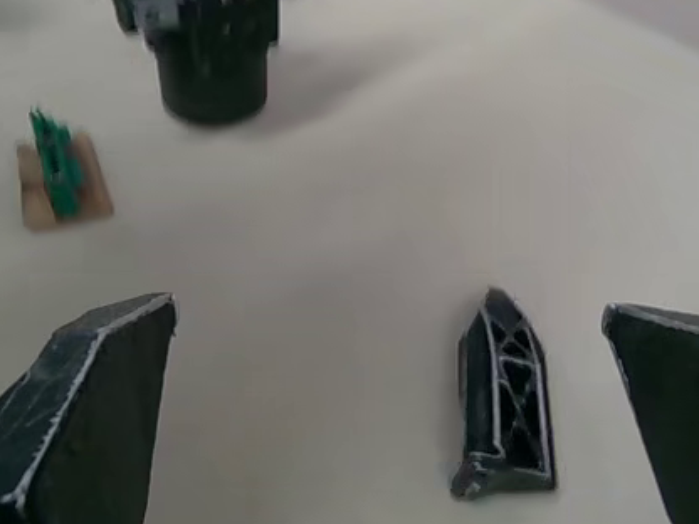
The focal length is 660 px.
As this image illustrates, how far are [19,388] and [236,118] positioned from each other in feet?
0.749

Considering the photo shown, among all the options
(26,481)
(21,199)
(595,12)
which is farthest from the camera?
(595,12)

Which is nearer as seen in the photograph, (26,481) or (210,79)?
(26,481)

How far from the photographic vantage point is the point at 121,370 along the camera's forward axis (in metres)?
0.079

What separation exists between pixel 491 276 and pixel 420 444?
0.226 ft

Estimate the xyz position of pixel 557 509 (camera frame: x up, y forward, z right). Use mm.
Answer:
(-69, 185, 58)

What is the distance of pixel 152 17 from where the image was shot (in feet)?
0.766

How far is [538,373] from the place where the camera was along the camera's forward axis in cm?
19.2

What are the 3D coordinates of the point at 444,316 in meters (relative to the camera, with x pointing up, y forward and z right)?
(-0.019, 0.225, 0.032)

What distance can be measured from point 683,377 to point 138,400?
0.069 meters

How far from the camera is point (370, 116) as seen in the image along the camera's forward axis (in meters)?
0.294

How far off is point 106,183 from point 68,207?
2.0 centimetres

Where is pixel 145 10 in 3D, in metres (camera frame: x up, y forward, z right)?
(0.089, 0.231, -0.072)

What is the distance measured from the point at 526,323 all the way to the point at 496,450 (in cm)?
4.6

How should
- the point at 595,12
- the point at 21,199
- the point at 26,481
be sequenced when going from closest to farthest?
the point at 26,481 < the point at 21,199 < the point at 595,12

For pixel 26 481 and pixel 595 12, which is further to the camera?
pixel 595 12

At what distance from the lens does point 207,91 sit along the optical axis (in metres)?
0.267

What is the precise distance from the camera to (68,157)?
0.250 m

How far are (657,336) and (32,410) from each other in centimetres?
7.7

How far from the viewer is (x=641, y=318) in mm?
94

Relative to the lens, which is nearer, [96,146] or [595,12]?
[96,146]

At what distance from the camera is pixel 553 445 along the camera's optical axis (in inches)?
7.08

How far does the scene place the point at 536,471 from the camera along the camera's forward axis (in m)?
0.174
